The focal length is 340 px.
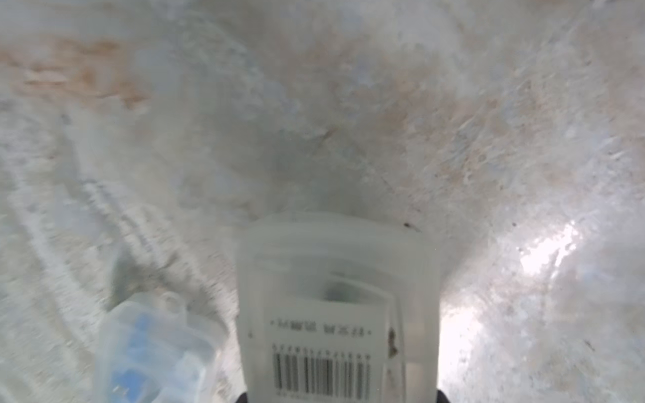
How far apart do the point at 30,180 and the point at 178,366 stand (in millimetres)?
86

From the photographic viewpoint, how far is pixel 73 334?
147 millimetres

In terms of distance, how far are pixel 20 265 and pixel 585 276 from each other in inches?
8.36

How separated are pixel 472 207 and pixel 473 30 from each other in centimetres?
4.7

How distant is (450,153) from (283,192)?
5.4cm

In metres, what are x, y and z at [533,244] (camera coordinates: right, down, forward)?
(0.067, 0.013, 0.104)

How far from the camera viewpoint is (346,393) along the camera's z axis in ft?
0.218

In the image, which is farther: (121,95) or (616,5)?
(121,95)

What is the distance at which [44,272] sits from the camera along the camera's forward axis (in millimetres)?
141

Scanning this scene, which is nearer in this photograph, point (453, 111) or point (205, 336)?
point (453, 111)

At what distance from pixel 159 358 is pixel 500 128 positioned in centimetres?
13.6

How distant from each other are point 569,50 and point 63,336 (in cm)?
21.0

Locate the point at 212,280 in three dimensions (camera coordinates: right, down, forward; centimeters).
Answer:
(-4.1, 2.8, 12.8)

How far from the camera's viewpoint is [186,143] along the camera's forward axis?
0.117 m

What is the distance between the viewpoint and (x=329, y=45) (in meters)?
0.101

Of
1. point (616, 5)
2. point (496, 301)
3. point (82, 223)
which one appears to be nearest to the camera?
point (616, 5)

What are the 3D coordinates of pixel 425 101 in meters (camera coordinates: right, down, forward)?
(0.031, -0.027, 0.100)

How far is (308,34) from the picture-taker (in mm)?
102

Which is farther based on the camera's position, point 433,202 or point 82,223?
point 82,223

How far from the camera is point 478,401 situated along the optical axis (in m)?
0.121

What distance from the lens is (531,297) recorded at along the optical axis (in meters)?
0.108

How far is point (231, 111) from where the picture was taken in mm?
112

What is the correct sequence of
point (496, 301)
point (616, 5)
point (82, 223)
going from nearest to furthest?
point (616, 5) < point (496, 301) < point (82, 223)
